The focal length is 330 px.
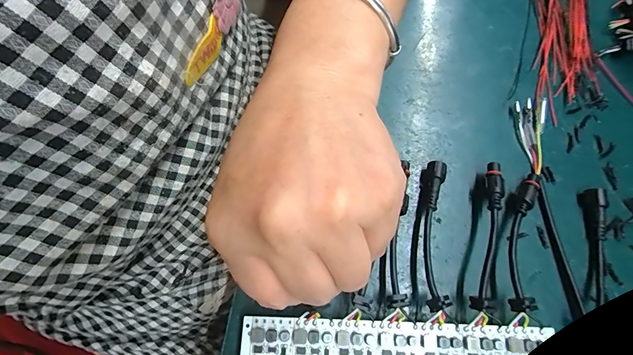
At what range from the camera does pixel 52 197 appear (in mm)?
136

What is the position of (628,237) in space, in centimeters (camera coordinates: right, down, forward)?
(20.3, 3.9, 21.6)

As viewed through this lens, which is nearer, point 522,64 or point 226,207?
point 226,207

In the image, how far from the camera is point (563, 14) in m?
0.27

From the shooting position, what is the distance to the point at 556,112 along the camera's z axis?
246 millimetres

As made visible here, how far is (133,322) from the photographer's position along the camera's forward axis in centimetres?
25.3

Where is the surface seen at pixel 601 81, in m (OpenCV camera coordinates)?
(0.215, -0.073, 0.250)

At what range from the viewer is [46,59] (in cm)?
10.8

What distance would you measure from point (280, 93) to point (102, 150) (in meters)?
0.08

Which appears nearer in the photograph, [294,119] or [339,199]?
[339,199]

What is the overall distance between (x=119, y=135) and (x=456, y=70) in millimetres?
239

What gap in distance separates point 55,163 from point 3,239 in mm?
37

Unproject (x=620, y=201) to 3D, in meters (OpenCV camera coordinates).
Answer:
(0.204, 0.016, 0.224)

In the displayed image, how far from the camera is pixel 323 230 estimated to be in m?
0.11

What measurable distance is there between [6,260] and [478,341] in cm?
22.6

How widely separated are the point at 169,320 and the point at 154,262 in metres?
0.06

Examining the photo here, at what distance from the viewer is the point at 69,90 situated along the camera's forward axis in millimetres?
116

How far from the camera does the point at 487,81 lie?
25.7 centimetres

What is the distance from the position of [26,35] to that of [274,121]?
0.08 meters

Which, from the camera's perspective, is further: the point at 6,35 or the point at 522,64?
the point at 522,64

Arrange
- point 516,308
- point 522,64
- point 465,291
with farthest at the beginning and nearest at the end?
1. point 522,64
2. point 465,291
3. point 516,308

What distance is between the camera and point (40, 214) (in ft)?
0.45

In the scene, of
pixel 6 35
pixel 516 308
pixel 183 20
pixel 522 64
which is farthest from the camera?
pixel 522 64
